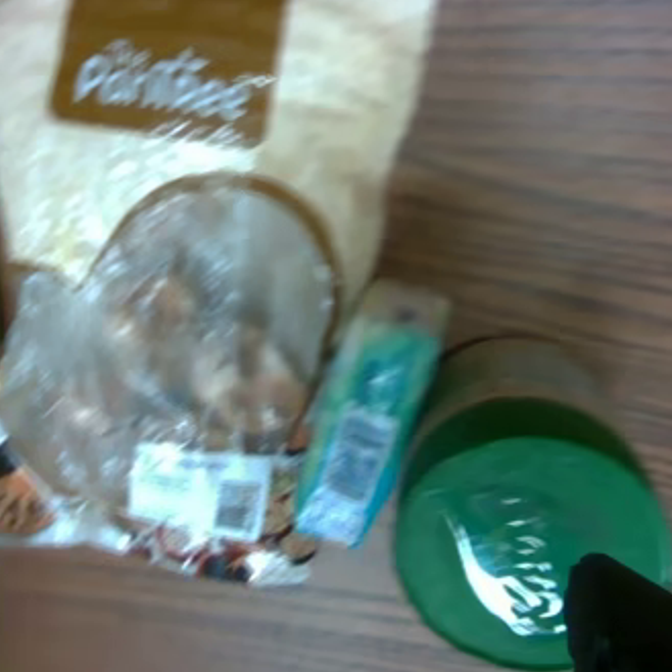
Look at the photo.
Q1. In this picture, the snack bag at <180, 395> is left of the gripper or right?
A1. left

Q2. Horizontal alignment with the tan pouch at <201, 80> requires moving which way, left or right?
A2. left

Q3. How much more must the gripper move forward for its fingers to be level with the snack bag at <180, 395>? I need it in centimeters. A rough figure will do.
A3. roughly 13 cm

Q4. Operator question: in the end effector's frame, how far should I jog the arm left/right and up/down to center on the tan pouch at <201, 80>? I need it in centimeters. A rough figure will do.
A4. left 3 cm and up 6 cm

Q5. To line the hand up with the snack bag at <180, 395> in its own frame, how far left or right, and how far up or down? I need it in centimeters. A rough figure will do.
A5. left 4 cm and down 4 cm

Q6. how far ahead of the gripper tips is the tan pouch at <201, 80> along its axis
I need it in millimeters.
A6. roughly 146 mm

